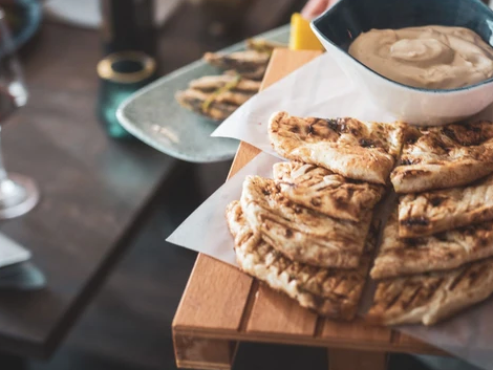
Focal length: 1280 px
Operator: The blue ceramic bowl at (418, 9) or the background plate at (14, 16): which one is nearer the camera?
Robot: blue ceramic bowl
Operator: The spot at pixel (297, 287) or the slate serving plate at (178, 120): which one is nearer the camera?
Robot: spot at pixel (297, 287)
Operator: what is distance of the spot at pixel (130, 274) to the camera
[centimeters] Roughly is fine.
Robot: 203
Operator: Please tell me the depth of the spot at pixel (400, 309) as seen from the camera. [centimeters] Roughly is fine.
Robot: 84
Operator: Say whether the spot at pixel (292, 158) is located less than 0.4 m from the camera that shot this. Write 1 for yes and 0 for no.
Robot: 0
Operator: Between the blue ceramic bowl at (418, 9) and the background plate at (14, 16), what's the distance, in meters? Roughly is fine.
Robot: 0.77
